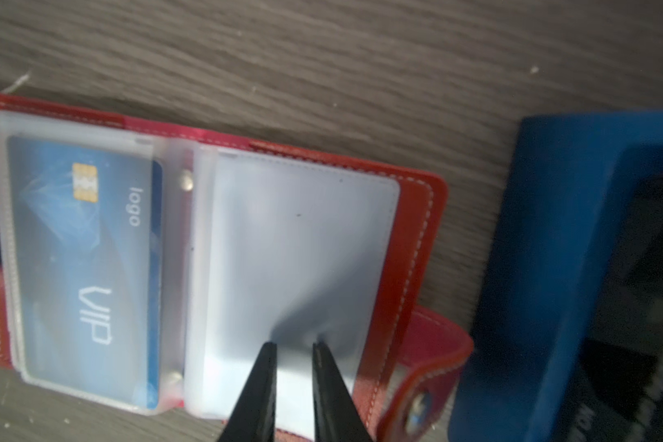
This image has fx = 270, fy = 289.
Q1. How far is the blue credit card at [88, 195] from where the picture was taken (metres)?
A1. ~0.080 m.

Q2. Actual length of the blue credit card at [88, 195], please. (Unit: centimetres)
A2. ~7.7 cm.

